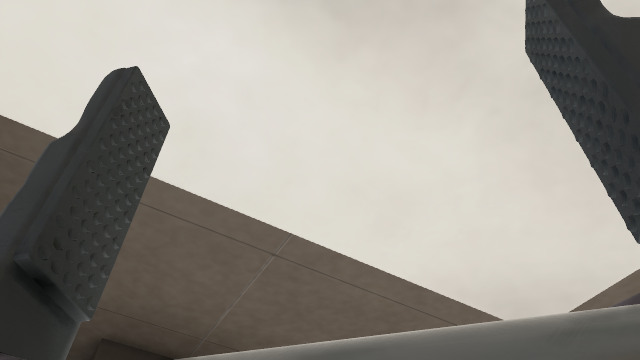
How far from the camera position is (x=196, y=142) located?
416mm

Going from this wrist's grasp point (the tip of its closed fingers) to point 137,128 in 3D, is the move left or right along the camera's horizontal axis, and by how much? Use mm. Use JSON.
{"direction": "left", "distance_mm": 51}

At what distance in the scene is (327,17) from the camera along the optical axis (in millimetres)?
344

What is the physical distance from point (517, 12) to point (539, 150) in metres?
0.125

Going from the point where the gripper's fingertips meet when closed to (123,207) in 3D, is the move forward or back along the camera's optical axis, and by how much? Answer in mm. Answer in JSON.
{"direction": "back", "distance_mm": 18}

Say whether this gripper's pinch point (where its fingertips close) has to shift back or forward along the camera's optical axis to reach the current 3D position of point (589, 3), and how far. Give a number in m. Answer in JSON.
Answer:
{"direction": "back", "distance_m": 0.035}

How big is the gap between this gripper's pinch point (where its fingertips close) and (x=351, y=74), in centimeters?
23.5

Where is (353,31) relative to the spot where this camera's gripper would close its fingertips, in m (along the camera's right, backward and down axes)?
(0.021, -0.208, -0.068)

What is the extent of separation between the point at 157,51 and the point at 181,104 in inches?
1.78

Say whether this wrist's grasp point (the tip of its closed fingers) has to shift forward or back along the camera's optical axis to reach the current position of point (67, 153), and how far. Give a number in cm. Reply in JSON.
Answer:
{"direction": "back", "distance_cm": 2.7}

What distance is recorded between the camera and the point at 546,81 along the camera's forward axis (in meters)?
0.125

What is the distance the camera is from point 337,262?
5.480ft

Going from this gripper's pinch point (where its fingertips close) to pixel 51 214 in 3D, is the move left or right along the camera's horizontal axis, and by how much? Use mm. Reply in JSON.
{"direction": "left", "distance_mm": 55}

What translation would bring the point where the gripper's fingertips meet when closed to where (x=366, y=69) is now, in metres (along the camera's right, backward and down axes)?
(0.031, -0.227, -0.046)

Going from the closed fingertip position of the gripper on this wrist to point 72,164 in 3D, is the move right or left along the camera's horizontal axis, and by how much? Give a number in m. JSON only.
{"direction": "left", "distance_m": 0.057}

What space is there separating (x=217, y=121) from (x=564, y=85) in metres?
0.321

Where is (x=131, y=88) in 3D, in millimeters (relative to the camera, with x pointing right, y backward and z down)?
(-51, -139, -25)

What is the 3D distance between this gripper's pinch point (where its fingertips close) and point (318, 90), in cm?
24.2

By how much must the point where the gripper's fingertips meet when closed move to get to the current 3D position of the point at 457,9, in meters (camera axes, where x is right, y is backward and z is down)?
(0.089, -0.197, -0.079)

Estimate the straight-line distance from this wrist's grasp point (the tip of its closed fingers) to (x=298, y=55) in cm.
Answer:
22.8
